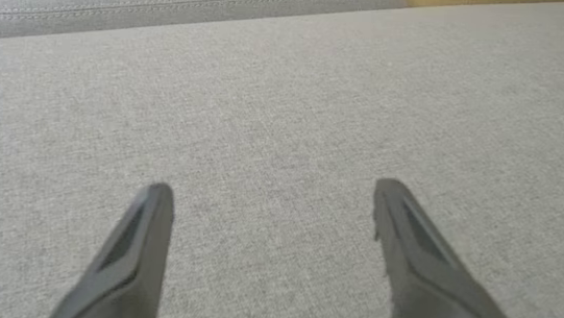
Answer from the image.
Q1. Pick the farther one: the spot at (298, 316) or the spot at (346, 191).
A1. spot at (346, 191)

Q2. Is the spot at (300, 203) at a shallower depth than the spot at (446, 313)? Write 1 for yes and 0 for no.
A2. 0

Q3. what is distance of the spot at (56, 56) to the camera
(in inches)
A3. 12.8

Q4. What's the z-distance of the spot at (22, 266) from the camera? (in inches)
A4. 7.3

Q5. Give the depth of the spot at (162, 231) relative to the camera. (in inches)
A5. 3.7

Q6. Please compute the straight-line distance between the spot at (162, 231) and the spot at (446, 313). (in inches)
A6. 2.0

